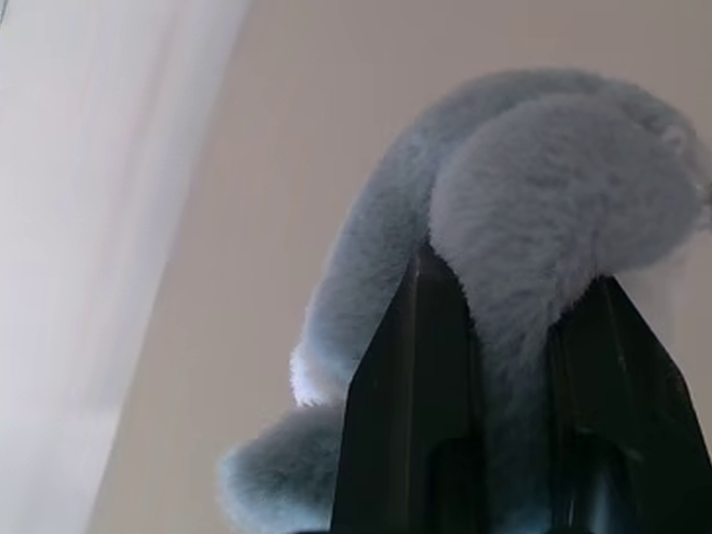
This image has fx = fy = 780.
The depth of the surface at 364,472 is 0.084 metres.
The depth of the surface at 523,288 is 0.098 metres.
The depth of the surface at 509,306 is 0.098 metres.
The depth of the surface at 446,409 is 0.087 metres.
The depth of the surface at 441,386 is 0.089 metres.
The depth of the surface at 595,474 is 0.082 metres.
